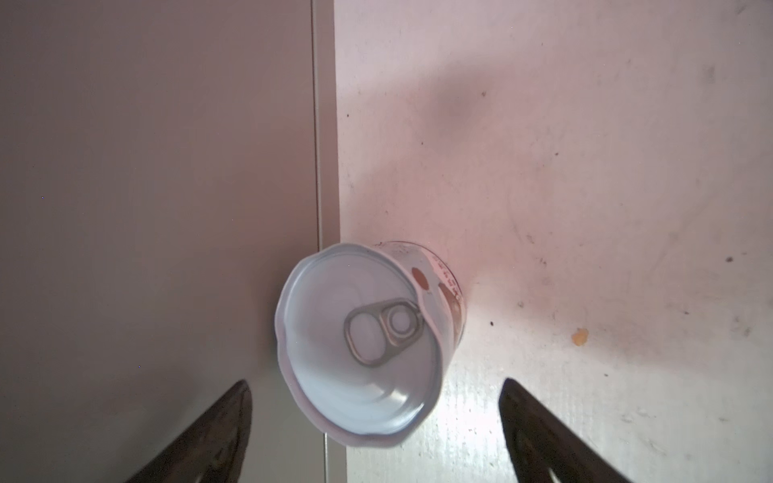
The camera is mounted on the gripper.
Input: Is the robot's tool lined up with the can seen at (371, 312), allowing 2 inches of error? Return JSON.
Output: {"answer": true}
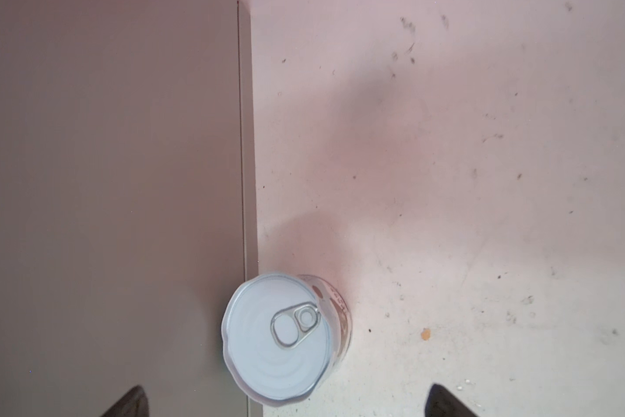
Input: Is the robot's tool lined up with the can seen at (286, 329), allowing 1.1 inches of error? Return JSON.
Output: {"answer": false}
